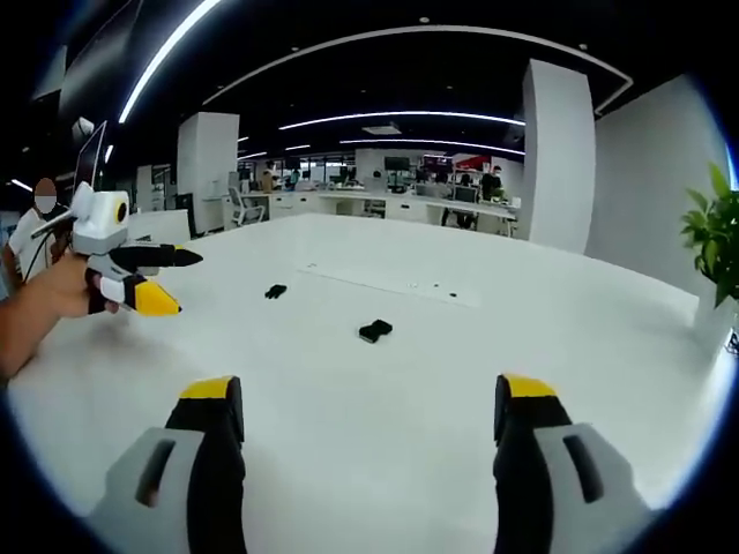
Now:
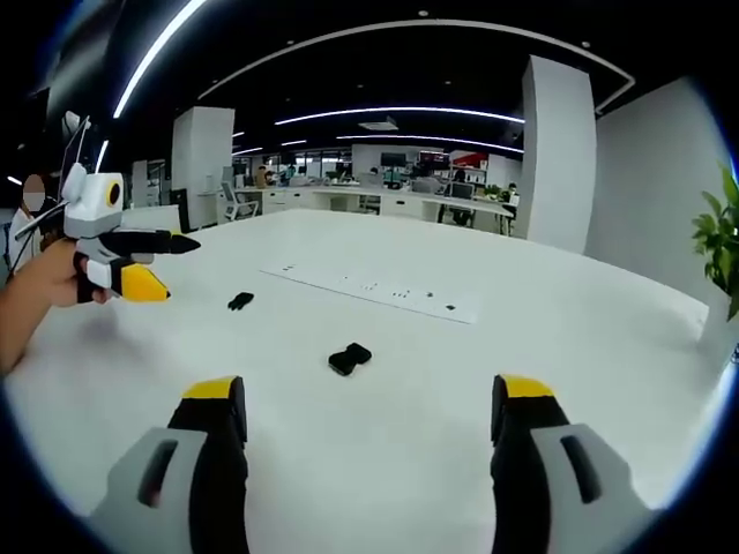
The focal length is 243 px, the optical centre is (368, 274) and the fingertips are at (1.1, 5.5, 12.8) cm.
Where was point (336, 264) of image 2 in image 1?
[353, 264]
